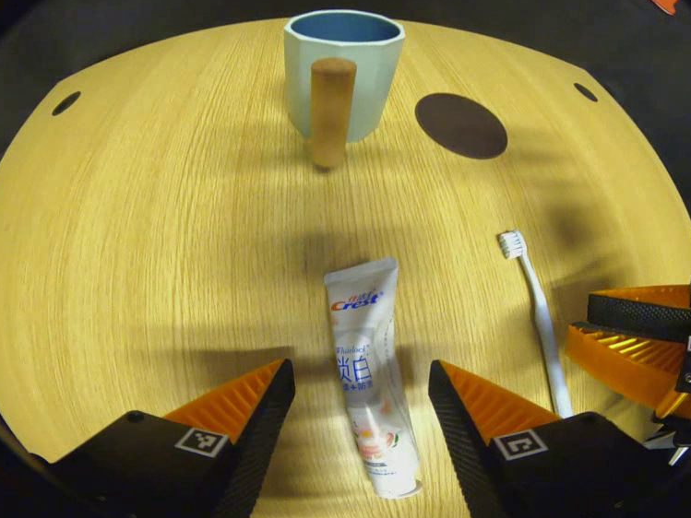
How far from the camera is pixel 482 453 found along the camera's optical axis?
0.235 ft

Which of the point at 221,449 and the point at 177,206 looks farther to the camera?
the point at 177,206

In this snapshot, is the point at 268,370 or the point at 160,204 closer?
the point at 268,370

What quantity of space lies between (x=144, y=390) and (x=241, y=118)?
288 mm

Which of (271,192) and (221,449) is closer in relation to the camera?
(221,449)

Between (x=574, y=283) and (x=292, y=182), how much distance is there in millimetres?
276

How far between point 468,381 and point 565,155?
0.339 metres

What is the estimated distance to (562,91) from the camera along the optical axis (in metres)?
0.330

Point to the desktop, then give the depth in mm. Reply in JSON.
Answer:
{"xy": [137, 211], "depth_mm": 212}

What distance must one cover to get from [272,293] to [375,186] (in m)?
0.124

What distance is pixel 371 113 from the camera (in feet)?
0.704

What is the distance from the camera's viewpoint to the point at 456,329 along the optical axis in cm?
19.8

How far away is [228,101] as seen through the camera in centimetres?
25.6

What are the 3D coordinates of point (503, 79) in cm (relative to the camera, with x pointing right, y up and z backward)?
(23.1, 29.8, -31.2)

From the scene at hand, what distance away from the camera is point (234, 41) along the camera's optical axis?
0.989ft

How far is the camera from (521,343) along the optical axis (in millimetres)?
196

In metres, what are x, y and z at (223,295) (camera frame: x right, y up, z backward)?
(-0.086, -0.030, -0.195)

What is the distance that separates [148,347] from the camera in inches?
6.98

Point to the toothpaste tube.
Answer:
[367, 368]
